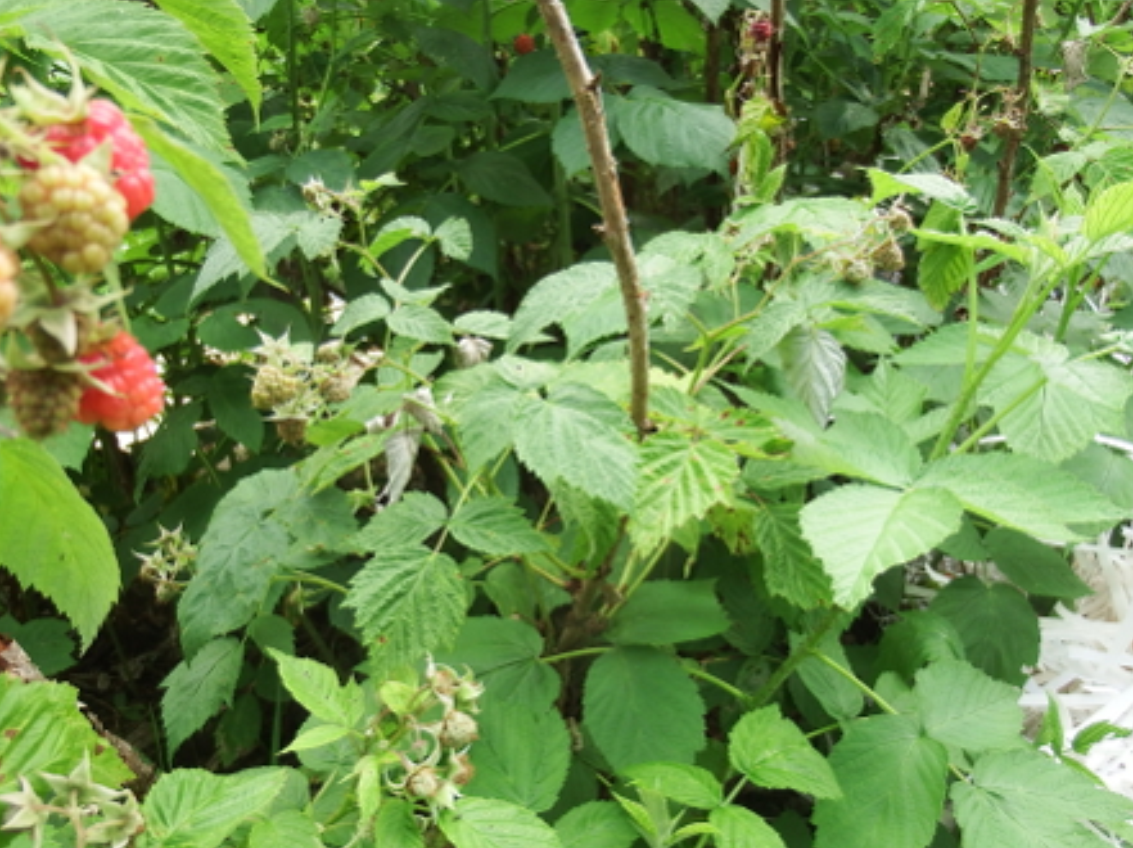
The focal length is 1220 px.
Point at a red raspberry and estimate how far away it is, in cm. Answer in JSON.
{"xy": [122, 150], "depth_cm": 23.8}
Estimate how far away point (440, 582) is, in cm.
42.9
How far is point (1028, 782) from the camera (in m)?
0.440
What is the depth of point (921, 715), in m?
0.462
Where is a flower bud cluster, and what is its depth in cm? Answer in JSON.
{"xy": [432, 736], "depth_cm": 40.7}
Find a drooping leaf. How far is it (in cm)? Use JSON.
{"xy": [1023, 494], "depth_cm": 40.6}
